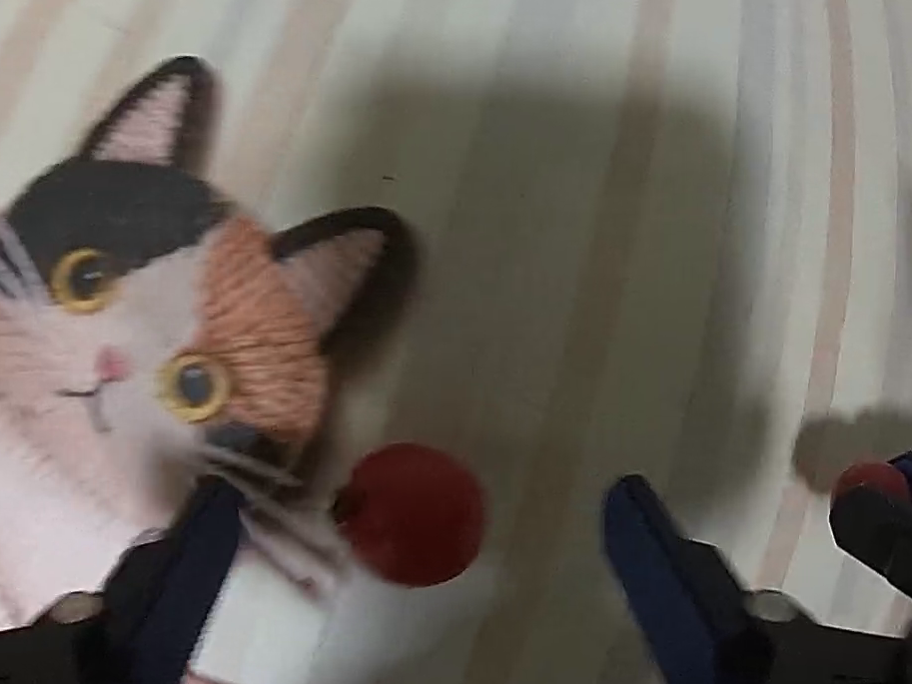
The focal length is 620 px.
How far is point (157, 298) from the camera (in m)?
0.139
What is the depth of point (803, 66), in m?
0.179
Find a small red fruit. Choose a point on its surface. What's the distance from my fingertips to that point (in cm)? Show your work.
Where the fingertips would meet: pixel (418, 479), depth ≈ 13.1 cm
Small red fruit: pixel (412, 512), depth ≈ 12.2 cm
Forward = object depth - fingertip depth = 12.2 - 13.1 = -0.9 cm
Right of the fingertips ≈ -0.1 cm
Down from the fingertips ≈ 0.5 cm
Total distance = √(forward² + right² + down²) = √((-0.9)² + (-0.1)² + 0.5²) = 1.0 cm
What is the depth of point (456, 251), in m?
0.152
